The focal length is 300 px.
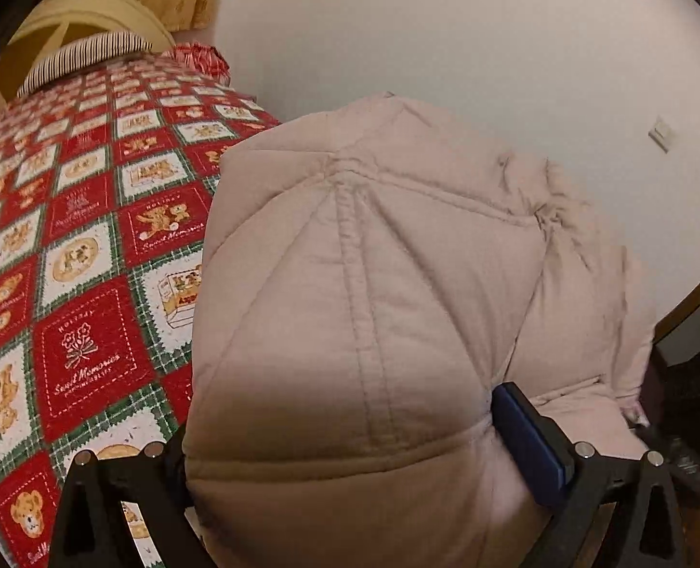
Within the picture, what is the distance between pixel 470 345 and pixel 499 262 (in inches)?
1.57

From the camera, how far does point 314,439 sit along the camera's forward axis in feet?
0.23

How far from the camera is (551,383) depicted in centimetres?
10.5

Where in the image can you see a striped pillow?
[84,54]

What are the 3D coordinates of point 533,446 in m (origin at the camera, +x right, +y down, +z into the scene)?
(0.055, 0.049, 0.067)

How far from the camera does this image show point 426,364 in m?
0.08

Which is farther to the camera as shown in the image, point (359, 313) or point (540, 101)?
point (540, 101)

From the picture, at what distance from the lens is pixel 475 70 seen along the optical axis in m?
0.79

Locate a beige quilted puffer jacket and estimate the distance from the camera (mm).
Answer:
(392,315), 85 mm

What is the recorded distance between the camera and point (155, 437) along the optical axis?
0.12 meters

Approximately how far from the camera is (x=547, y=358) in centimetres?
10.6

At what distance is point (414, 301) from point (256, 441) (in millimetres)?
62

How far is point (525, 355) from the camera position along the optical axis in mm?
107

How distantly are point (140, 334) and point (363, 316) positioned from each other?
0.500 ft

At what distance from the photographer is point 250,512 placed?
0.06 meters

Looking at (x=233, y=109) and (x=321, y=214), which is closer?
(x=321, y=214)

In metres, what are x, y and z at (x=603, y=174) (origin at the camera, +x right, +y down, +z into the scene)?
(0.809, -0.371, 0.638)

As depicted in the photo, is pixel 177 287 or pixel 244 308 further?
pixel 177 287

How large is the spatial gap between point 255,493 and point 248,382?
0.103ft
